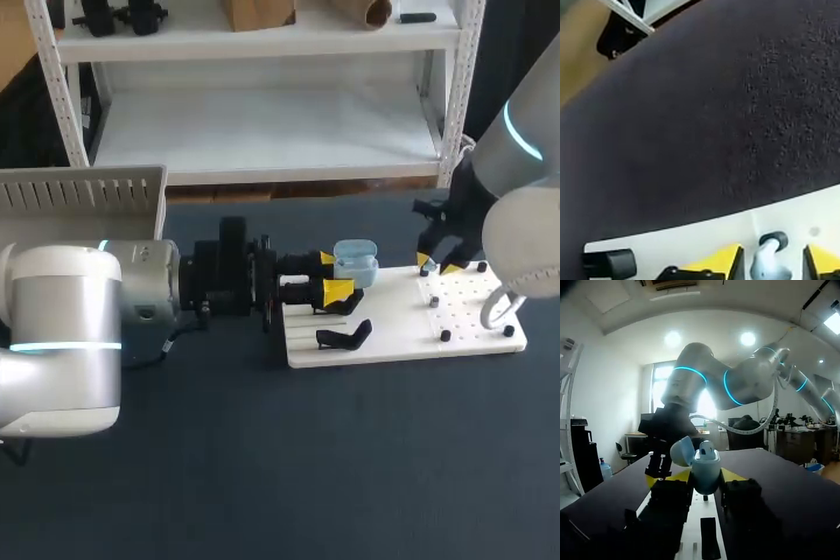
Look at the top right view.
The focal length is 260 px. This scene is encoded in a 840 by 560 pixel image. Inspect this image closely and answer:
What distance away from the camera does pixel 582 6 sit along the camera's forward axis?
8.962 ft

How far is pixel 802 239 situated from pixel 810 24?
13.6 centimetres

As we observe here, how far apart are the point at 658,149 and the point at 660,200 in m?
0.038

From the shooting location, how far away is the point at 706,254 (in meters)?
0.151

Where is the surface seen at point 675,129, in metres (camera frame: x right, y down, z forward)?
(-0.018, -0.008, 0.196)

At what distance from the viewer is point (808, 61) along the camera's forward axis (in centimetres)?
14.7

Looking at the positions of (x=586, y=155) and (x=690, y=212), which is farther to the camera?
(x=586, y=155)

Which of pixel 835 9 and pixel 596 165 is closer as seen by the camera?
pixel 835 9

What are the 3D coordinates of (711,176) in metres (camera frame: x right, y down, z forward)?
(0.007, 0.023, 0.168)

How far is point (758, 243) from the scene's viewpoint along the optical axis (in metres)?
0.126

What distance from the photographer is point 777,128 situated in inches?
5.86

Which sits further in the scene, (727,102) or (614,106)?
(614,106)

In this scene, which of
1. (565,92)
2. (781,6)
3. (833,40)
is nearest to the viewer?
(833,40)

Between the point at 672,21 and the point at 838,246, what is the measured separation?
0.762ft

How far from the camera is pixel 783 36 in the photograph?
0.162 m

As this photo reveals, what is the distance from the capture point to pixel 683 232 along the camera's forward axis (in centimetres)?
16.4

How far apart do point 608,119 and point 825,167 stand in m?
0.208

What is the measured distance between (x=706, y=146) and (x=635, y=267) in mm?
105

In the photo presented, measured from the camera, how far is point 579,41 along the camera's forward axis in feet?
7.792

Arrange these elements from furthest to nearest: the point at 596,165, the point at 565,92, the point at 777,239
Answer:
the point at 565,92 > the point at 596,165 > the point at 777,239

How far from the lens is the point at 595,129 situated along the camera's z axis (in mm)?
268

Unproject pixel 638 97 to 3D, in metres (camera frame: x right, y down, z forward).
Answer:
(-0.057, -0.038, 0.233)

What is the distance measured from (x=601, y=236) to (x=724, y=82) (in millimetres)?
179
